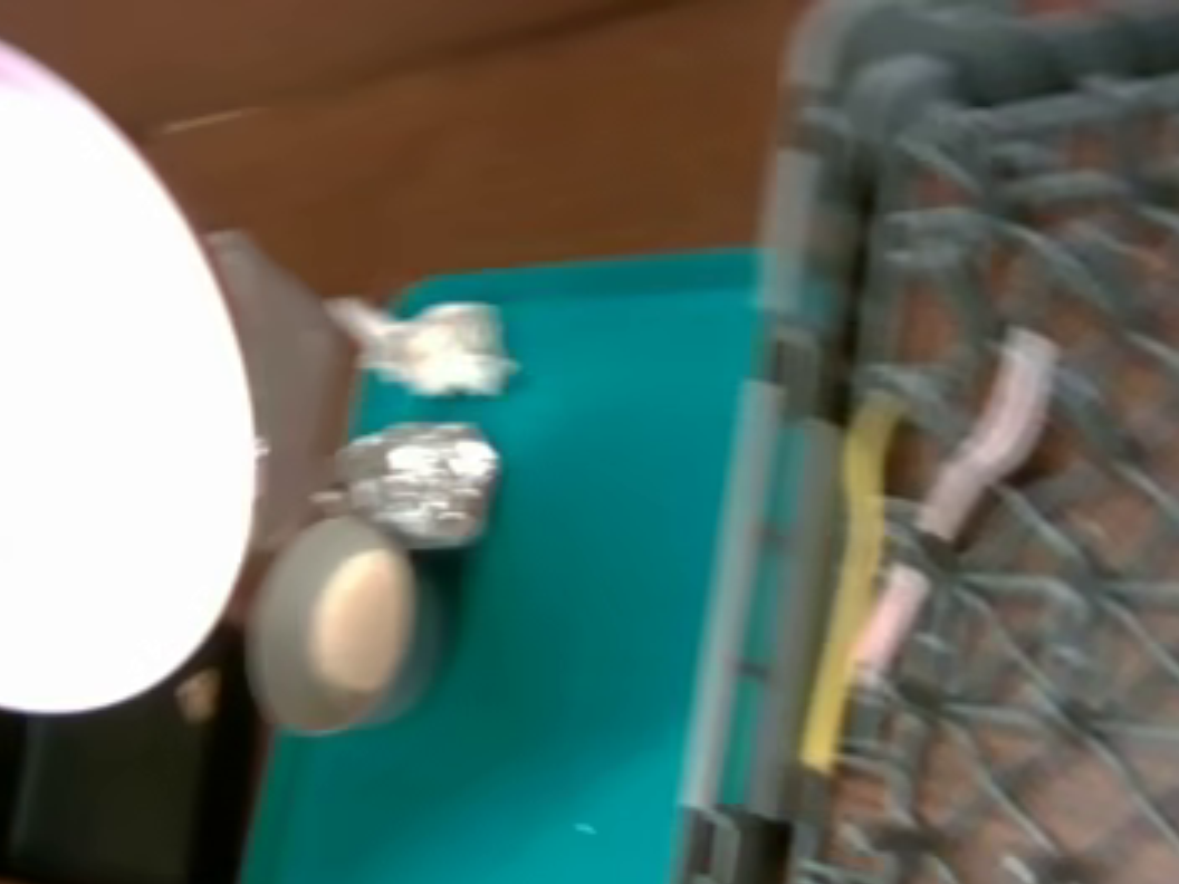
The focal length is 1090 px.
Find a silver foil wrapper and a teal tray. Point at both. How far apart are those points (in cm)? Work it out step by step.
Silver foil wrapper: pixel (417, 470), depth ~ 60.5 cm
Teal tray: pixel (463, 842), depth ~ 56.4 cm
Offset in the image plane ~ 19.9 cm
Depth offset = 60.5 - 56.4 = 4.1 cm
Distance = sqrt(offset in the image plane**2 + depth offset**2) = sqrt(19.9**2 + 4.1**2) = 20.3 cm
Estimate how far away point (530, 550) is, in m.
0.580
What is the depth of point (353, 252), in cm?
72.8
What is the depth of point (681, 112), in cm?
59.2
